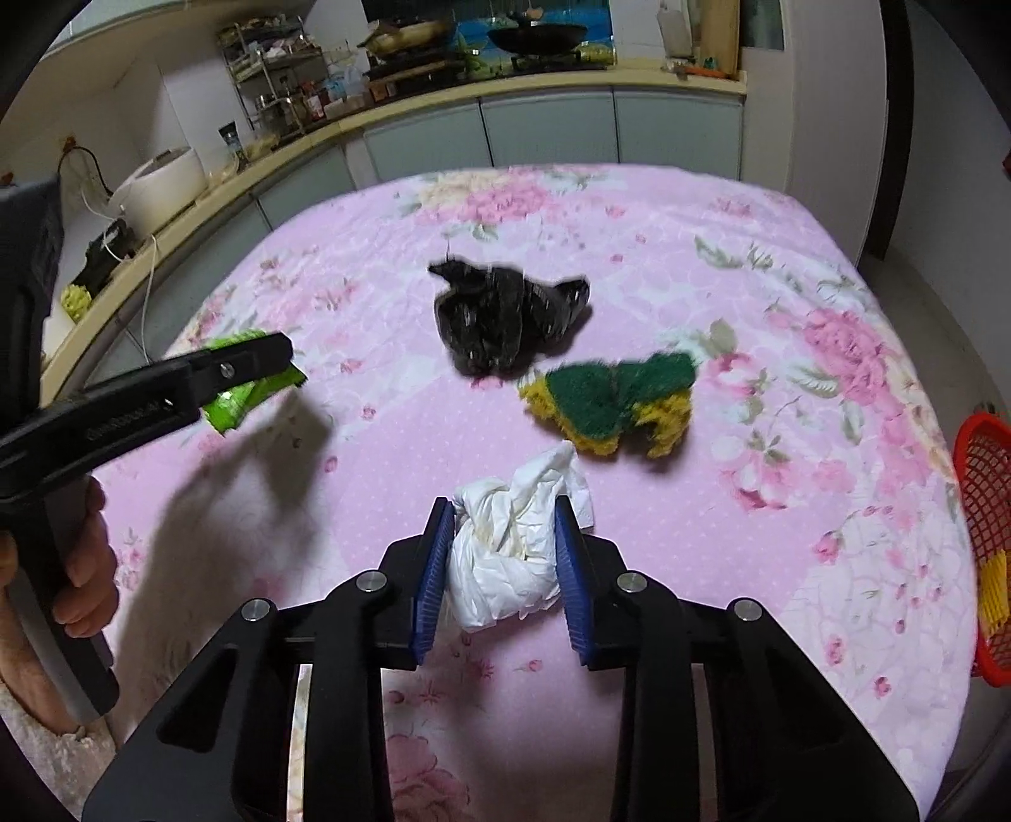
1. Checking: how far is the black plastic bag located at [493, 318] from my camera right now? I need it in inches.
about 6.7 in
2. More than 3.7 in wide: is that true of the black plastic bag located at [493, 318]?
no
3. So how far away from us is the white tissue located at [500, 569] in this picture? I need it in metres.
about 0.105 m
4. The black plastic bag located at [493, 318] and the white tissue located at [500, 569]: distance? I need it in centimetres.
about 11.0 cm
